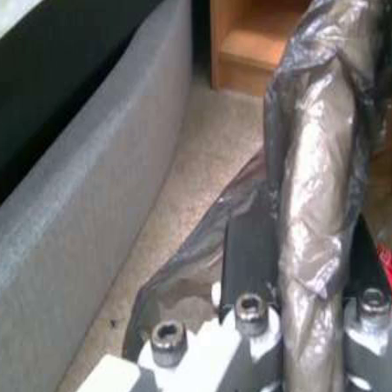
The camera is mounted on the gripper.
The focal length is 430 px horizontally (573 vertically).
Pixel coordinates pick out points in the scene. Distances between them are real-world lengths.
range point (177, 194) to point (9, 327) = 12.8 in
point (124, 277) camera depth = 24.8 in
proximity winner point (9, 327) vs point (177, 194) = point (9, 327)
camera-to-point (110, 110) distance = 22.1 in
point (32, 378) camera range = 19.3 in
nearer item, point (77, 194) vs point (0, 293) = point (0, 293)
